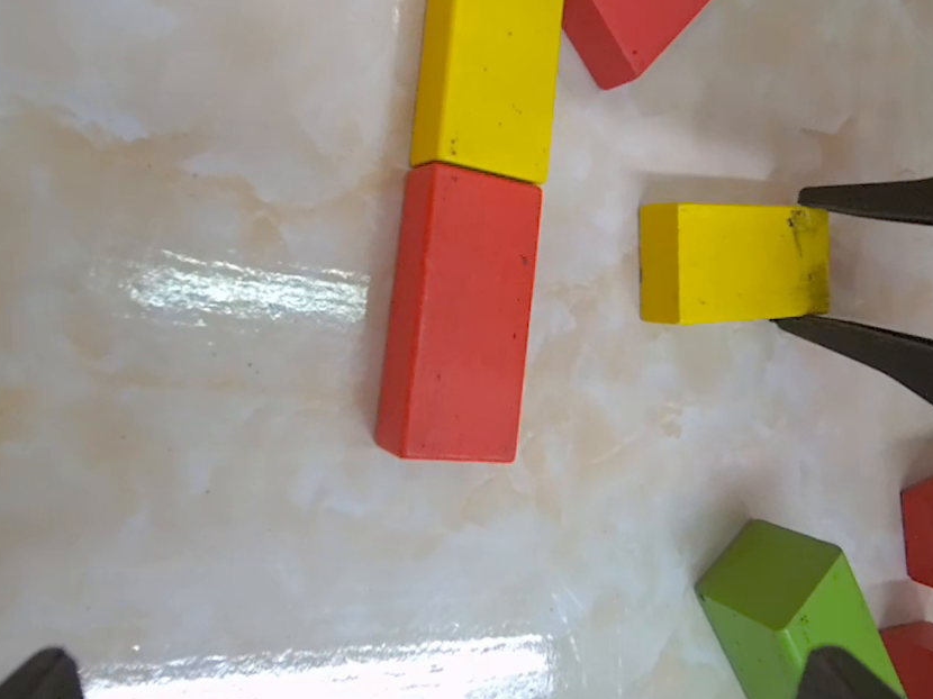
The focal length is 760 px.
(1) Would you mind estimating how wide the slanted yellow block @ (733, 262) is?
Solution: 2.8 cm.
